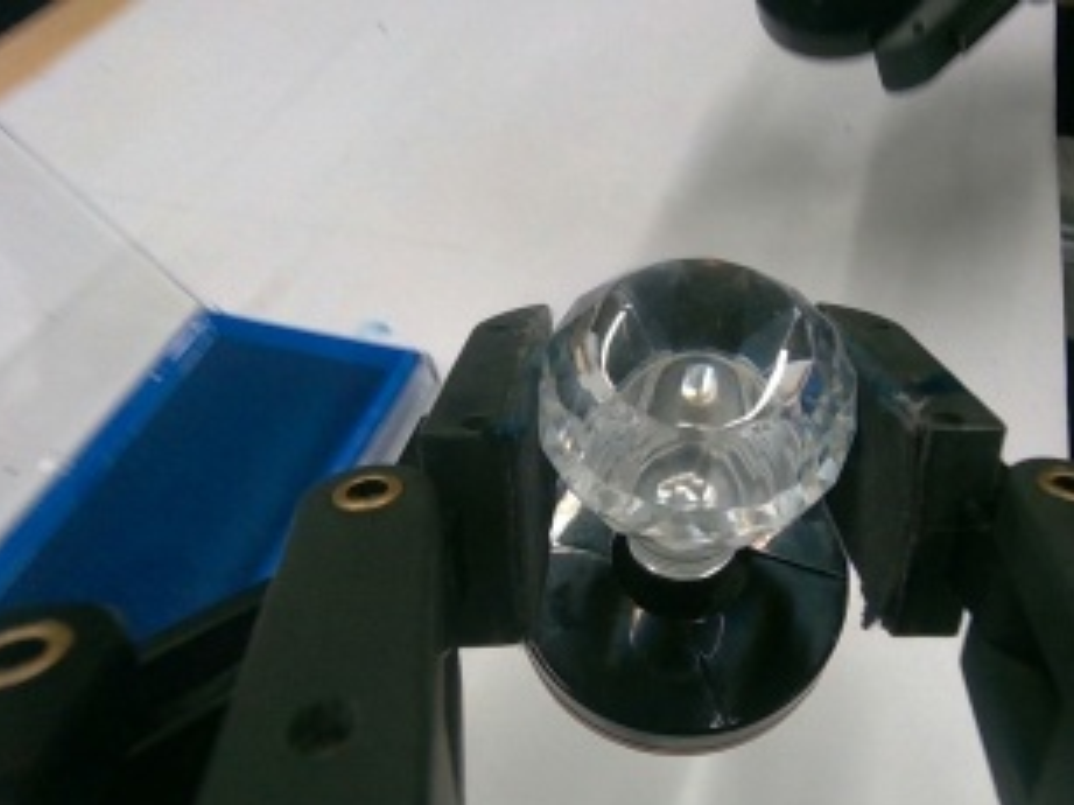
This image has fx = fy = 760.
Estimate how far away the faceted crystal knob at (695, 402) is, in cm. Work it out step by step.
Physical size ≈ 3.6 cm
Edges: (589, 509), (799, 298)
Apparent size = sqrt((799 - 589)^2 + (509 - 298)^2) = 298 px
Depth = focal length * physical size / apparent size = 760 * 3.6 / 298 = 9.2 cm
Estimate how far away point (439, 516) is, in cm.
7.6
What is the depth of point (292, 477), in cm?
21.4
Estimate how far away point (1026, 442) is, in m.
0.223
